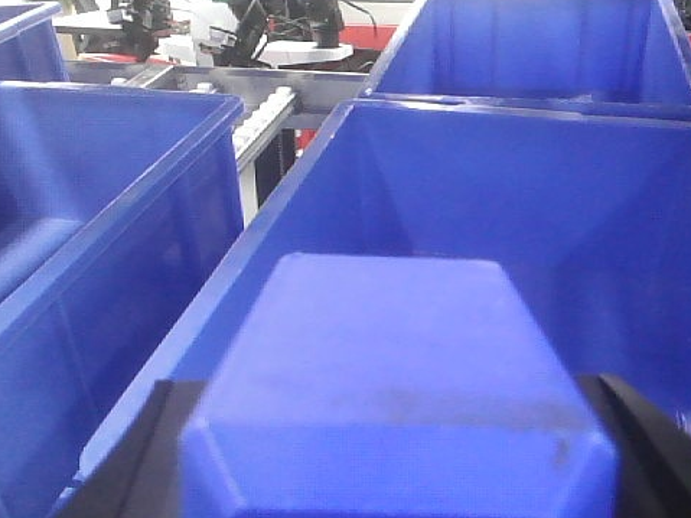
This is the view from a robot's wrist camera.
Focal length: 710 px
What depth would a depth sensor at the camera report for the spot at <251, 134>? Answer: 975 mm from the camera.
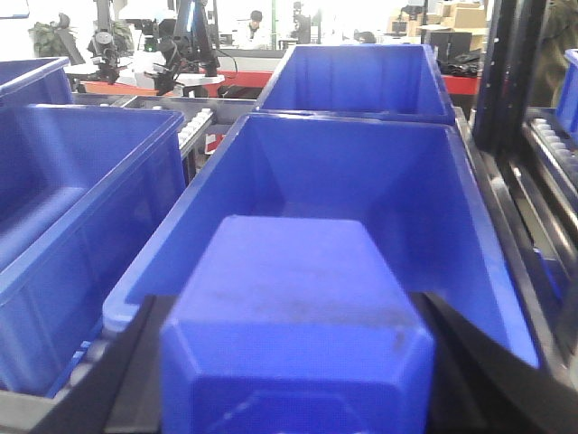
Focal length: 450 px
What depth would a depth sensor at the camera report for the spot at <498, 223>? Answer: 704 mm from the camera.
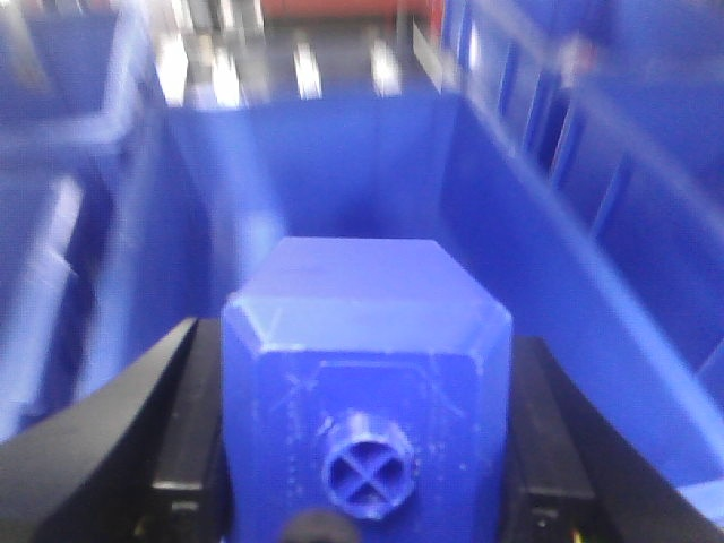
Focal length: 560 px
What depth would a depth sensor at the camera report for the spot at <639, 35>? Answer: 978 mm from the camera.
